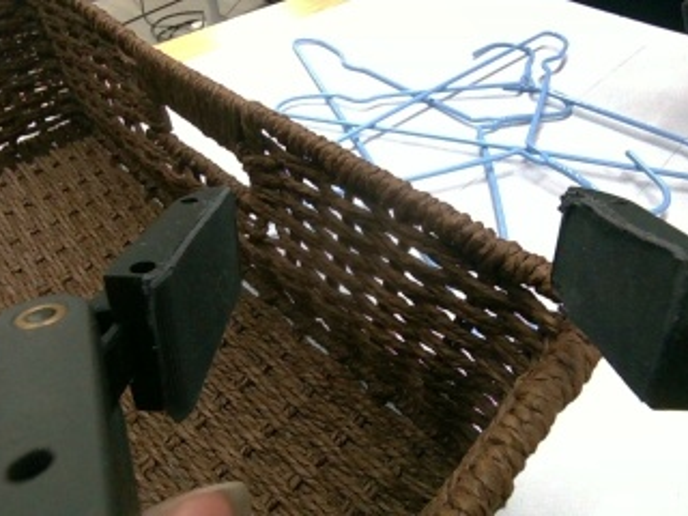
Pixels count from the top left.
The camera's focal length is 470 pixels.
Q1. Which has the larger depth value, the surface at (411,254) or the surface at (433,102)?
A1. The surface at (433,102)

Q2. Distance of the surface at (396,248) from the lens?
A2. Approx. 15.5 centimetres

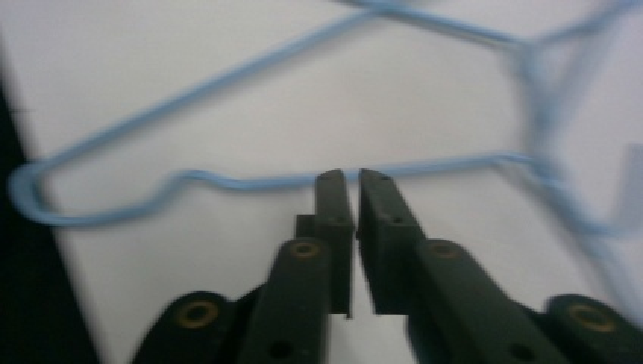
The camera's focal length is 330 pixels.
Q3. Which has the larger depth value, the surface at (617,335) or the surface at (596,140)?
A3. The surface at (596,140)

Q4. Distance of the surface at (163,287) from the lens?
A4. Approx. 13.2 centimetres

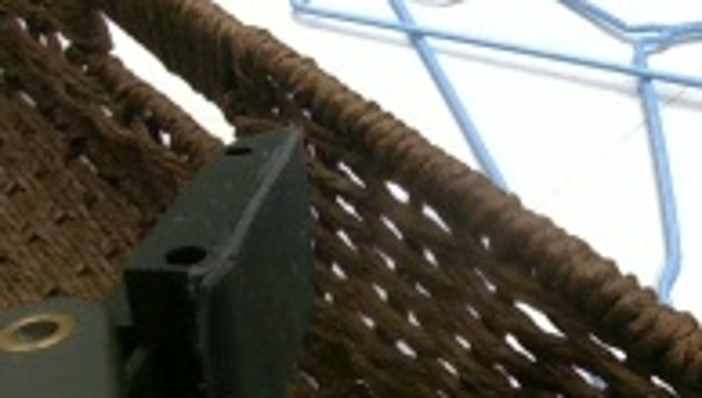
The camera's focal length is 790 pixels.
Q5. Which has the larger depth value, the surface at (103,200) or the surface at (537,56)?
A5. The surface at (537,56)

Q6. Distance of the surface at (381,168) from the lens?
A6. Approx. 16.7 centimetres

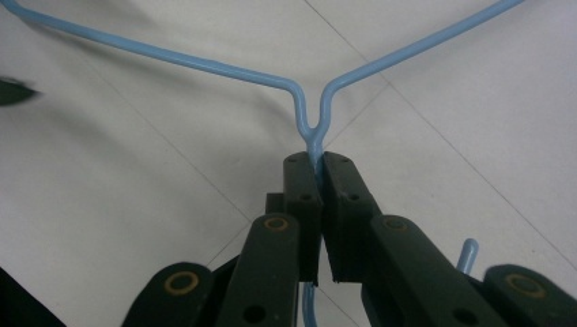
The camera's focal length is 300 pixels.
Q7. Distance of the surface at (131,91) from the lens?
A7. Approx. 13.8 centimetres

